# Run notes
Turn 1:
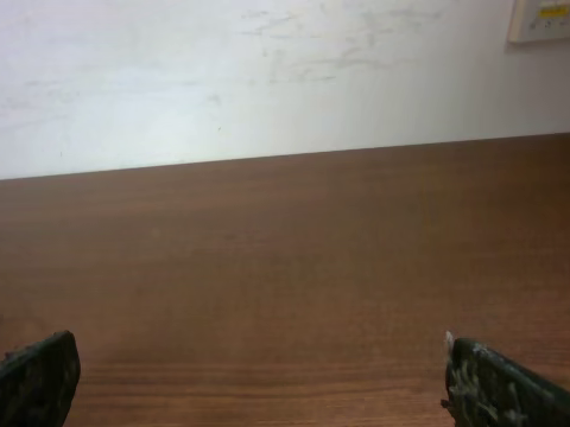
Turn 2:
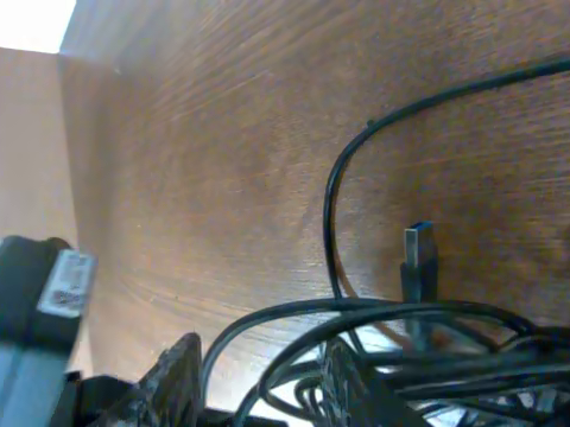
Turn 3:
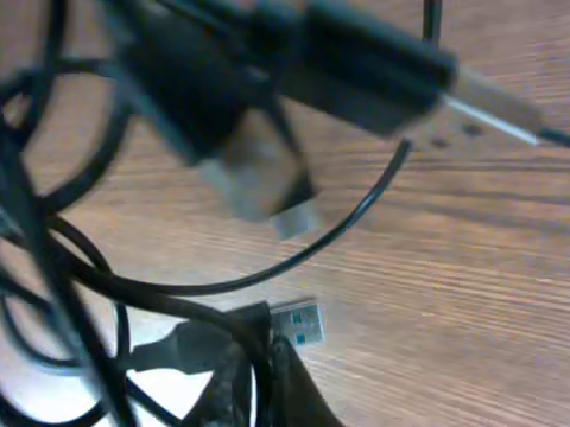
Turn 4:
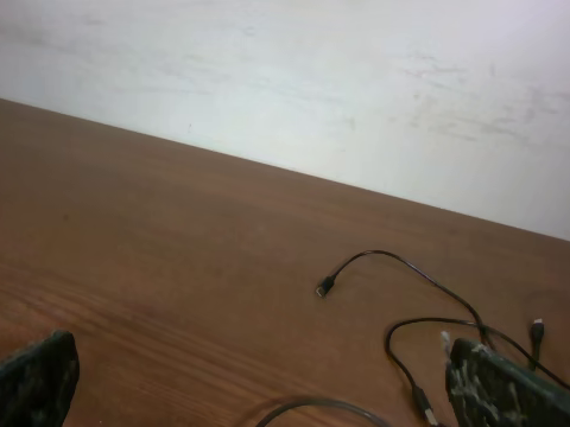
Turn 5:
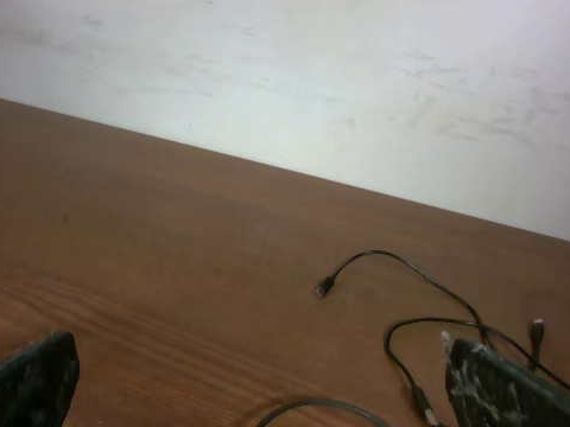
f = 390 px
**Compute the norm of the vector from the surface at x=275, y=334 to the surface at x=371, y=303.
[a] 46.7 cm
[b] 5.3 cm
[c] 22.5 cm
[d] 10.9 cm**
d

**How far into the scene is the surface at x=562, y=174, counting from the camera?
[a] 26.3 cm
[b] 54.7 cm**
b

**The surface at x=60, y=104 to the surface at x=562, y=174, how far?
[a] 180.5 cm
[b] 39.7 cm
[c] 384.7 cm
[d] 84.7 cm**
d

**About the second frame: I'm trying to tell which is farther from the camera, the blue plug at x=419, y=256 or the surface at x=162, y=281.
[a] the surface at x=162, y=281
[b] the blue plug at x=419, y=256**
a

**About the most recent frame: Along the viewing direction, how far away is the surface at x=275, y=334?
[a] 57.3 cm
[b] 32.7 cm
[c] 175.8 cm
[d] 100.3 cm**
b

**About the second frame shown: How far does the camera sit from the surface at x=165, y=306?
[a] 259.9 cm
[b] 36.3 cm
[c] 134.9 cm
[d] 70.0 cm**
b

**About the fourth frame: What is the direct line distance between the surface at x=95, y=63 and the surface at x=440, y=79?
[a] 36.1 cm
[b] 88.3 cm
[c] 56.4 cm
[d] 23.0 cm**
c

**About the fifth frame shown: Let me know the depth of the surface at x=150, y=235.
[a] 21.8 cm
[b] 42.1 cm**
b

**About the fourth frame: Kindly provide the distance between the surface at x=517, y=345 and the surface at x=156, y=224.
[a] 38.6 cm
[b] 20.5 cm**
a

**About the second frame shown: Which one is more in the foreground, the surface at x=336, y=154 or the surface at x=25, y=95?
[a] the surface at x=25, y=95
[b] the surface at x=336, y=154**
b

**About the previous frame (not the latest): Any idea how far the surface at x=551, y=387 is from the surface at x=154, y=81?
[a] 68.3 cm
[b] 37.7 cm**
a

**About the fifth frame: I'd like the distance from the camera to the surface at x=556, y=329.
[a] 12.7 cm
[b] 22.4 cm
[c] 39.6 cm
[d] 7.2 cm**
c

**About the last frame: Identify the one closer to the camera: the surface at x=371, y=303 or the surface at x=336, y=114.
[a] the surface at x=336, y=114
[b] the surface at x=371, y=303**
b

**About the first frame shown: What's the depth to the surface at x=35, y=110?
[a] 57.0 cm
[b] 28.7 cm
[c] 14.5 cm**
a

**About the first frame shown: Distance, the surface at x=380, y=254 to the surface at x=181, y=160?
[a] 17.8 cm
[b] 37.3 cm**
b

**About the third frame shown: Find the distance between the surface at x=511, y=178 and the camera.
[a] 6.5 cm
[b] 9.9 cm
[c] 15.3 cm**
c

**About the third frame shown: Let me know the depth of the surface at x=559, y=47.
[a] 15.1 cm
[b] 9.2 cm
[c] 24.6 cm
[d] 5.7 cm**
a

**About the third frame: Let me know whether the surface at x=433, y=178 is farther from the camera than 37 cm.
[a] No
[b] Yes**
a

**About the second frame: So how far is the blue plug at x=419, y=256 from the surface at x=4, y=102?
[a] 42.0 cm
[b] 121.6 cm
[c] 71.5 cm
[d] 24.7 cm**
c

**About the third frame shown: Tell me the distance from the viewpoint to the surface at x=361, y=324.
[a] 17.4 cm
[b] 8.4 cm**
a

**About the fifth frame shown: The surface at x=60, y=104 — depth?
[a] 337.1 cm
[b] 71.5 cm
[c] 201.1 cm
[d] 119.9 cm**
b

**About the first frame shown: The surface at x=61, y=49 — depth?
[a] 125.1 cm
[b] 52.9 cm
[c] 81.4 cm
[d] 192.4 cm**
b

